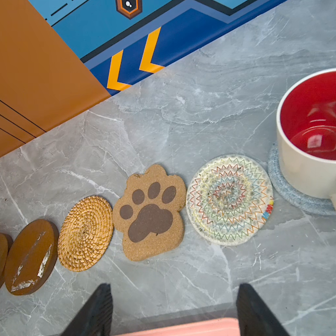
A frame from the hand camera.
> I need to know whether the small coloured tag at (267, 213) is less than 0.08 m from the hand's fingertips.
nope
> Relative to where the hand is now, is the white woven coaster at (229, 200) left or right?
right
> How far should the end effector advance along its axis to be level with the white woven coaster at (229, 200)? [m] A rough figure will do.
0.16
